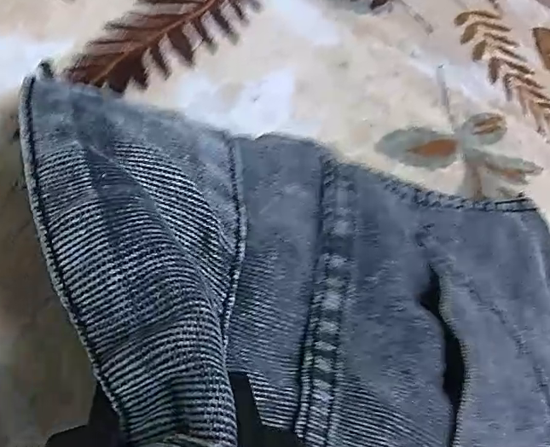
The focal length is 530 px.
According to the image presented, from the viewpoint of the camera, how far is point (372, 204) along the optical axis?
0.637 feet

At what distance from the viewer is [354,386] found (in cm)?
15.5

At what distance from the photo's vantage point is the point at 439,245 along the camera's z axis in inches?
8.84

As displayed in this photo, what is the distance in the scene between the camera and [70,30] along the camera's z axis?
0.224m

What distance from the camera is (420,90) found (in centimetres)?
33.9

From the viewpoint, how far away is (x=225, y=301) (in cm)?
14.2

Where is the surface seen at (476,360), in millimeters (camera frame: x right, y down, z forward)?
(83, 52, 195)

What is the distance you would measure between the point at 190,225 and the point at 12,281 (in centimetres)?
6.8

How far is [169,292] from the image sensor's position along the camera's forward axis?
0.115m

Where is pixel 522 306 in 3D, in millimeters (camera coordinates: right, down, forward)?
(133, 41, 254)

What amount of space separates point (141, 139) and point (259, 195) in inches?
1.70

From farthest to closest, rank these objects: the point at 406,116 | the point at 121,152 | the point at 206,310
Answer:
the point at 406,116 > the point at 121,152 > the point at 206,310

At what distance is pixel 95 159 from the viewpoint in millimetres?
133

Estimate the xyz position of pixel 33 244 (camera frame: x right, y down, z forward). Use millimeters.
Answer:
(-82, 7, 165)

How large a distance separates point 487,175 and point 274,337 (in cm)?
24.1

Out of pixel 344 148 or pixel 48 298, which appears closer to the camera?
pixel 48 298

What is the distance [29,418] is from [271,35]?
242mm

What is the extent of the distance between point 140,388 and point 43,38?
0.182 m

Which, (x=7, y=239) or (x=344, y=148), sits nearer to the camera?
(x=7, y=239)

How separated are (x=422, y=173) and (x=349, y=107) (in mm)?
56

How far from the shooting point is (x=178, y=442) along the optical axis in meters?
0.093

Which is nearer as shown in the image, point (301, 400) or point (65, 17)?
point (301, 400)

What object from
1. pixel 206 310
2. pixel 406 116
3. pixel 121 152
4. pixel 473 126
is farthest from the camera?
pixel 473 126
